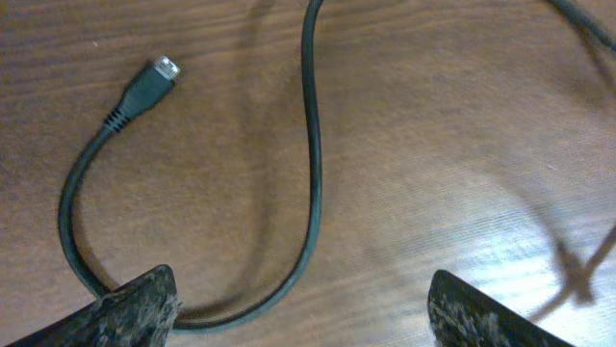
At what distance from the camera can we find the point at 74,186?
158 millimetres

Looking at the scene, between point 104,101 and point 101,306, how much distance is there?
0.131 m

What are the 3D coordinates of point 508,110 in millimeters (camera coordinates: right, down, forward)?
(120, -38, 186)

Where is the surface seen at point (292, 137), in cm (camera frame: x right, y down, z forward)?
(-0.9, -2.0, 17.2)

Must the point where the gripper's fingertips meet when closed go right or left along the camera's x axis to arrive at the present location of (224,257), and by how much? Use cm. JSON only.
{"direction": "left", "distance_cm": 4.4}

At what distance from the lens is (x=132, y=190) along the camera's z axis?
16.3 cm

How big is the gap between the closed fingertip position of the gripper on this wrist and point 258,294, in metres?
0.085

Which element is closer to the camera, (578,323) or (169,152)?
(169,152)

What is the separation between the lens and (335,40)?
0.174 m

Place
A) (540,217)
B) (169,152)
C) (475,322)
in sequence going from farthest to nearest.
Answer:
(540,217), (169,152), (475,322)

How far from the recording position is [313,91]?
0.173m

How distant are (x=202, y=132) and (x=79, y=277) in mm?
97

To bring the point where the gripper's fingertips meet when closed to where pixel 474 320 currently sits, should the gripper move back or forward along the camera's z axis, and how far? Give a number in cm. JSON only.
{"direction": "back", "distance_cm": 2.2}

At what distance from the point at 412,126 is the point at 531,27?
3.88 inches

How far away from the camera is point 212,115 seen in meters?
0.167

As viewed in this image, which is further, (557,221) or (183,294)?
(557,221)

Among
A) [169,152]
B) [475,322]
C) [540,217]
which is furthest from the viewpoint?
[540,217]

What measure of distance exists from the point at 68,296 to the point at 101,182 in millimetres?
61

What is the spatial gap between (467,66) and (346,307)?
0.156 metres

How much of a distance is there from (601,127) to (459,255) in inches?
4.80

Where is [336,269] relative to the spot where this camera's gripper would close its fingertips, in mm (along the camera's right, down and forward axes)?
(16, 19, 79)

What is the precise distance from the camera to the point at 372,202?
0.177m

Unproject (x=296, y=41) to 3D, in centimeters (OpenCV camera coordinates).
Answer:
(-0.7, -7.3, 17.2)

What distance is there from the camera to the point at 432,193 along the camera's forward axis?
0.180 m

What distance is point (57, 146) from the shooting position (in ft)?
0.521

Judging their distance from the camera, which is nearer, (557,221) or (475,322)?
(475,322)

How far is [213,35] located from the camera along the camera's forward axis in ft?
0.548
